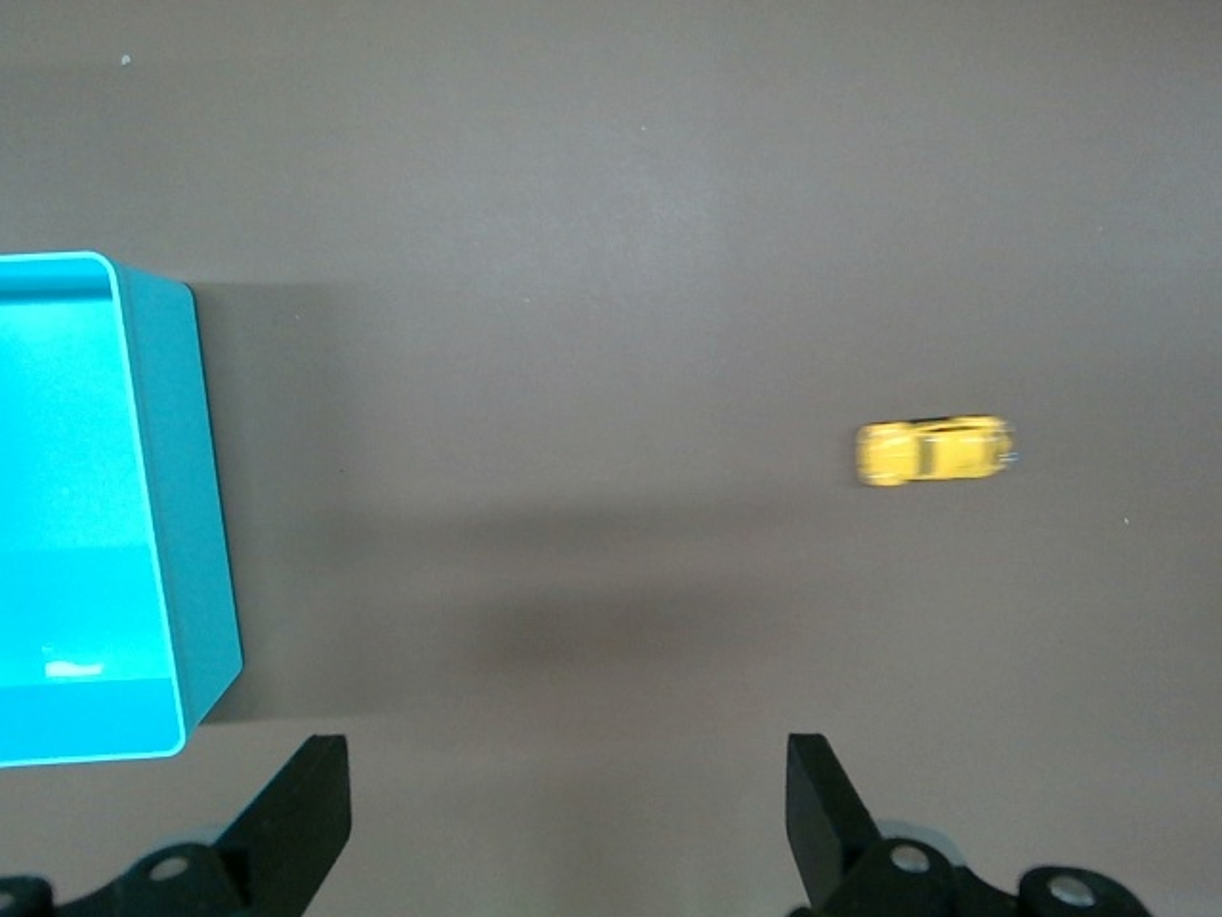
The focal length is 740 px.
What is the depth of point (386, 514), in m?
0.562
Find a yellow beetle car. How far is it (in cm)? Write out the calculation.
Pixel: (974, 444)
Edges: (858, 456), (1012, 442)
Apparent size = √((1012 − 858)² + (456 − 442)²) = 155 px
True size ≈ 12.1 cm
Depth = focal length × true size / apparent size = 740 × 12.1 / 155 = 57.8 cm
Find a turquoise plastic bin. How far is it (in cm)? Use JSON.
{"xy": [121, 650], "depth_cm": 57.5}
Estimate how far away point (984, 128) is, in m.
0.524
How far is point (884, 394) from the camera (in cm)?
55.6
